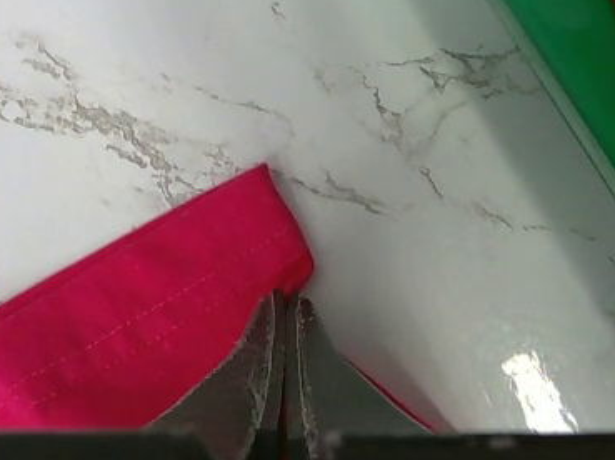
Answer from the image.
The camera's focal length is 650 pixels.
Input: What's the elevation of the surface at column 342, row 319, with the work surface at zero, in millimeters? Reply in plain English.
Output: Relative to the work surface, the height of the surface at column 342, row 319 is 0 millimetres.
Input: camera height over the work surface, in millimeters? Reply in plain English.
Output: The lens's height over the work surface is 152 millimetres.
